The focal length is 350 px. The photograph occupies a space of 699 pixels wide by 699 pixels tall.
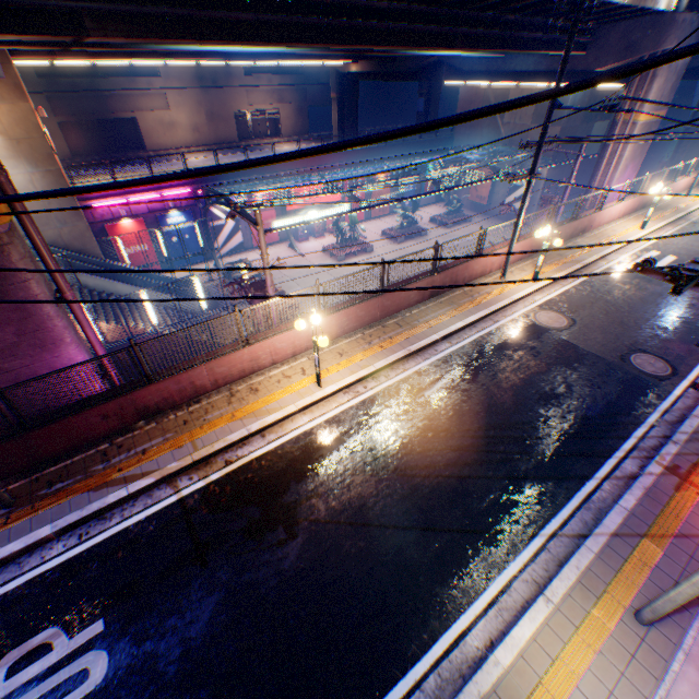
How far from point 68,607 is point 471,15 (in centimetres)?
2274

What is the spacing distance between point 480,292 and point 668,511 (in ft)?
30.2

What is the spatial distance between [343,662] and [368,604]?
88 cm

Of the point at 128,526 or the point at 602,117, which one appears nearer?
the point at 128,526

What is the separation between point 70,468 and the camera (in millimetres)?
8047

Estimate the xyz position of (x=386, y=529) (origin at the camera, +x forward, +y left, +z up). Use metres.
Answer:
(7.12, -0.75, -3.66)

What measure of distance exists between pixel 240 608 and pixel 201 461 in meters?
3.33

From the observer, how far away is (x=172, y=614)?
6.03 meters

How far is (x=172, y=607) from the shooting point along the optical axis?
6102 mm

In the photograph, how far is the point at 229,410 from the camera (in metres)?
9.39

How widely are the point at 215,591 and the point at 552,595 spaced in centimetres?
590

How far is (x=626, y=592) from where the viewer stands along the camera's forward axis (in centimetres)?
604

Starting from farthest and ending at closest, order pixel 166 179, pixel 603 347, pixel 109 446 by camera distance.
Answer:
1. pixel 603 347
2. pixel 109 446
3. pixel 166 179

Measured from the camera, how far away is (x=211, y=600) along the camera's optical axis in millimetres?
6184

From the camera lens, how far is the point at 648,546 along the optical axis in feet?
21.7

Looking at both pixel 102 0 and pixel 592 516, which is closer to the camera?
pixel 592 516

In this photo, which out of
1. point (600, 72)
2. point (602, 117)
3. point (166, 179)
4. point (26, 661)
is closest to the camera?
point (166, 179)

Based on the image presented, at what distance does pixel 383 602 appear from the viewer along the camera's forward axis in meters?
6.14

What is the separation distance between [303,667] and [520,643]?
3439 mm

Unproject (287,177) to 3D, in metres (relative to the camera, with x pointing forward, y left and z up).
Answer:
(27.42, 4.84, 13.50)

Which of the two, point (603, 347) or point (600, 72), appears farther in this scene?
point (600, 72)

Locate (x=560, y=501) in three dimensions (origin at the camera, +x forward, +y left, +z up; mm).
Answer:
(7539, -4559, -3287)

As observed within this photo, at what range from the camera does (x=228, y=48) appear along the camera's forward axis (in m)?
15.1
